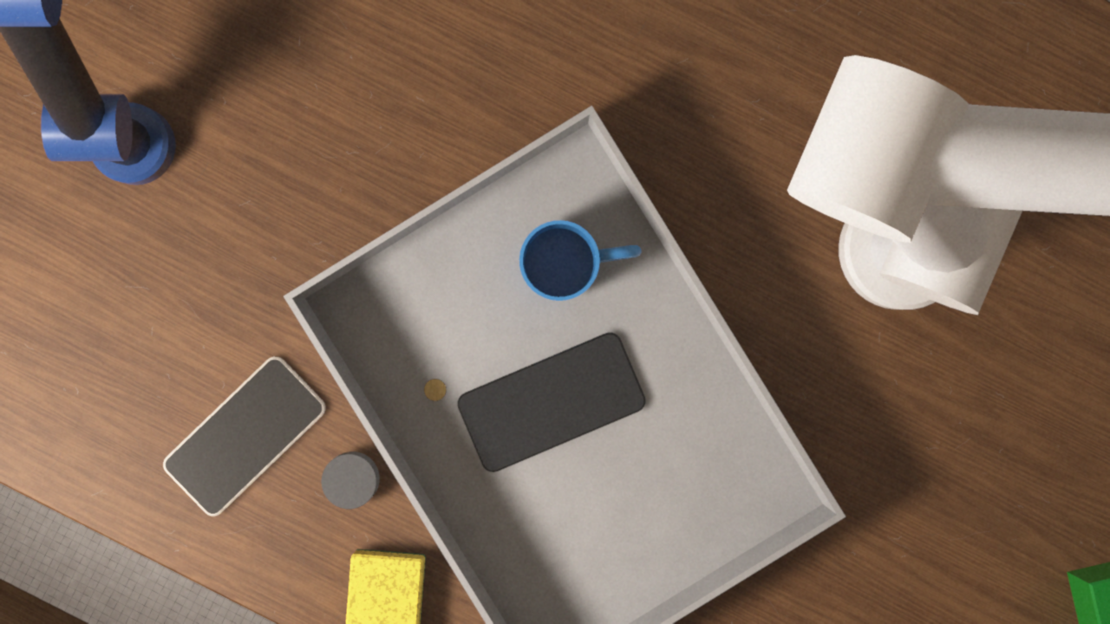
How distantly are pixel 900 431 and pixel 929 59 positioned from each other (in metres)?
0.325

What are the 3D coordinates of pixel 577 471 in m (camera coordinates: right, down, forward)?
(0.020, 0.139, 1.440)

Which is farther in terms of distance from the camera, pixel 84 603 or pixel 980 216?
pixel 84 603

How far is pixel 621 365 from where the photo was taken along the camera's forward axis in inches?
56.35

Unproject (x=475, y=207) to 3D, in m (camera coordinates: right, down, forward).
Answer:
(-0.069, -0.091, 1.439)

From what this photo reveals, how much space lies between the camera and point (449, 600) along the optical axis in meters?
1.444

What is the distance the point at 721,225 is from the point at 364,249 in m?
0.312

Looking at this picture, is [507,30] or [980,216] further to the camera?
[507,30]

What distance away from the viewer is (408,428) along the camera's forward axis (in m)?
1.440

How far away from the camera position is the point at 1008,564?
1.444 m

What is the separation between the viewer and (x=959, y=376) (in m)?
1.443

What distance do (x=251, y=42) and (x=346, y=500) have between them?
0.407 metres

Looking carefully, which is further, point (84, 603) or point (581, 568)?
point (84, 603)

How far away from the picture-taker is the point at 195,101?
56.73 inches

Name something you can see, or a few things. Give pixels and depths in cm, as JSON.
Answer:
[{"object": "phone", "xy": [244, 436], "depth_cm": 143.5}]

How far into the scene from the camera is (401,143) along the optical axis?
144.1 cm

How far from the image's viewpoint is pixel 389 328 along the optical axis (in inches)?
56.67

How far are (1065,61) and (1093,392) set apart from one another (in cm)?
29.0
